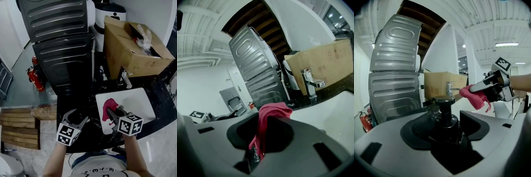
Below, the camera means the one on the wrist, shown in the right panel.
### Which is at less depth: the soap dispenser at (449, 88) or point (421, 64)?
the soap dispenser at (449, 88)

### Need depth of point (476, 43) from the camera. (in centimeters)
179 centimeters

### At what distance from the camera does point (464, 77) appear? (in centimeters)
74 centimeters

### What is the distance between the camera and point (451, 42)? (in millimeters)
1006 millimeters

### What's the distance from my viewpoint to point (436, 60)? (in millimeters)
1413 millimeters

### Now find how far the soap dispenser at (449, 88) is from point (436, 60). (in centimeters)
129 centimeters

